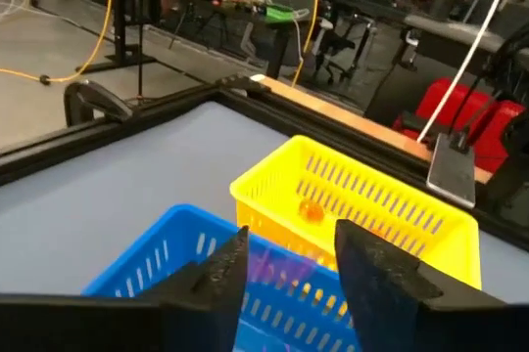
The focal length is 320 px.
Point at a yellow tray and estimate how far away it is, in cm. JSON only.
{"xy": [308, 171], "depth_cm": 28.1}
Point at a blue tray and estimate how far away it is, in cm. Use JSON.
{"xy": [295, 319], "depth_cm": 17.5}
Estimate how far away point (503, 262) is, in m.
0.286
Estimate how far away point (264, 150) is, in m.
0.355
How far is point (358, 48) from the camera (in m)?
3.123
